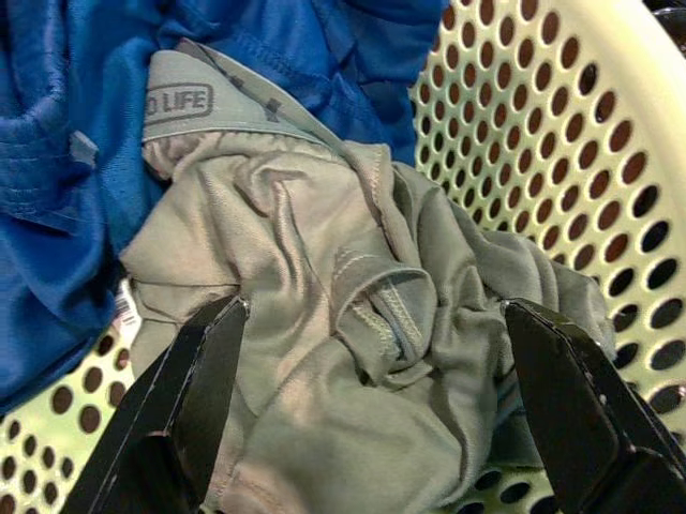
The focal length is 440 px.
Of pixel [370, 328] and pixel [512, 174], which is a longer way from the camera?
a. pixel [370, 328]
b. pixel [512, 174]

b. pixel [512, 174]

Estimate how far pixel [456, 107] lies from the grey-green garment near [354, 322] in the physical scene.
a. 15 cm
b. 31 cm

a. 15 cm

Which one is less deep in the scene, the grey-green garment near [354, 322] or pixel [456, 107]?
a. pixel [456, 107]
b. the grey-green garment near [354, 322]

b. the grey-green garment near [354, 322]

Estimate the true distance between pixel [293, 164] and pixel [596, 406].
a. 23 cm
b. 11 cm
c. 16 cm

b. 11 cm

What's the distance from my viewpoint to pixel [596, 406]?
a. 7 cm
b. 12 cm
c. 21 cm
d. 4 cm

a. 7 cm

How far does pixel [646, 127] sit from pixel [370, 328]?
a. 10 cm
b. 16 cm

a. 10 cm

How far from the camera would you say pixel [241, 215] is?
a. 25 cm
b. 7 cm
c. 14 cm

c. 14 cm

